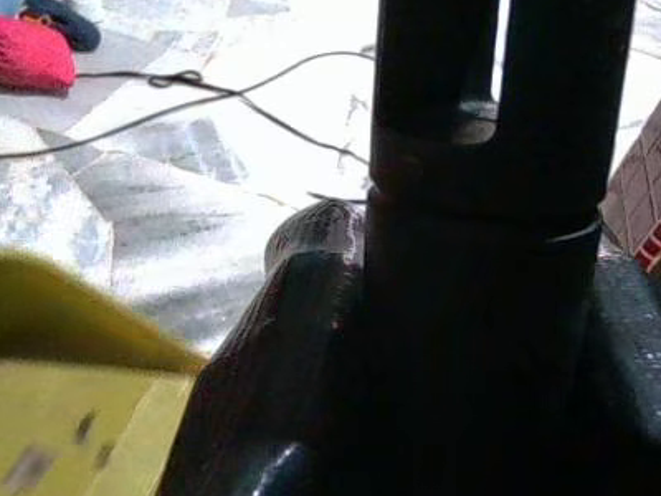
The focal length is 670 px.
What's the distance from my viewpoint to pixel <180, 109> (cm)? Roughly is fine.
Answer:
126
Let me know the depth of pixel <298, 141>. In cm, please. Roughly is fine.
Answer:
125
How far away does pixel <15, 65> sit from the point where this was shot (cm)? Roughly is fine.
Answer:
117
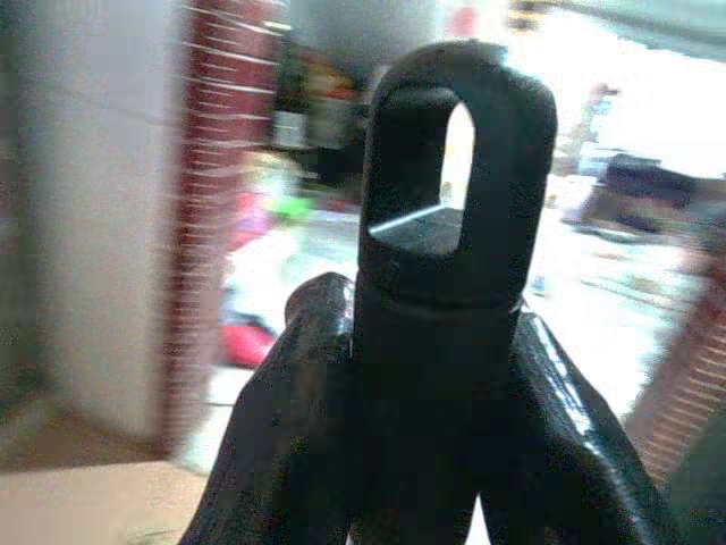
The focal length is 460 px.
What's the distance from my viewpoint to pixel <75, 116> (cm)? Roughly is fine.
Answer:
84
Let me know the depth of pixel <517, 279>. In cm, please. Roughly is fine.
Answer:
6
How far away does pixel <583, 384> sit from the point where this was shot (cm)? Roughly is fine.
Answer:
7
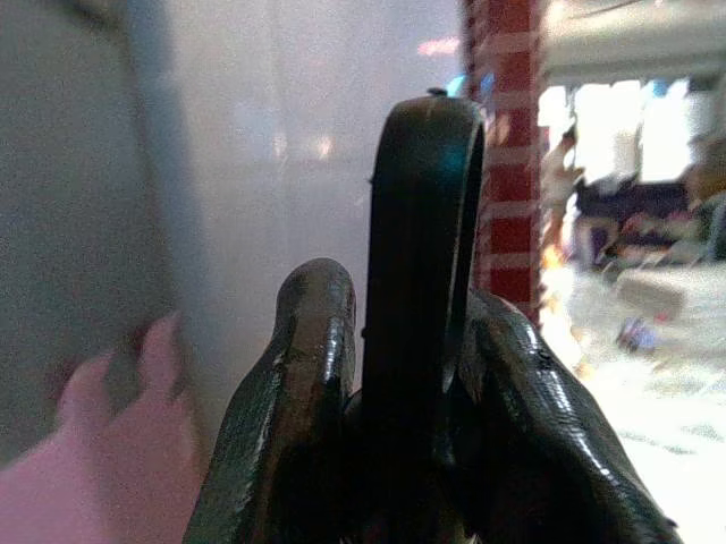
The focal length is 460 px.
What's the distance from my viewpoint to pixel <390, 343> (cm)? Roughly is fine.
Answer:
6
Let me know the depth of pixel <427, 100>. In cm, please. Roughly is fine.
Answer:
7
How far away does pixel <187, 178> sit from the point where this was shot (cm)? Roughly is fine.
Answer:
52
